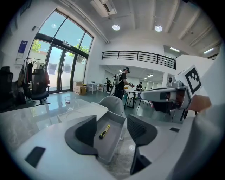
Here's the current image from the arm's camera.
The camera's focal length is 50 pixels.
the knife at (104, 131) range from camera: 21.2 cm.
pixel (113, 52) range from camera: 388.7 cm.
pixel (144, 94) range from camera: 14.4 cm.
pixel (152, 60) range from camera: 298.8 cm.
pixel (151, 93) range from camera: 13.0 cm.
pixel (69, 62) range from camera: 231.3 cm.
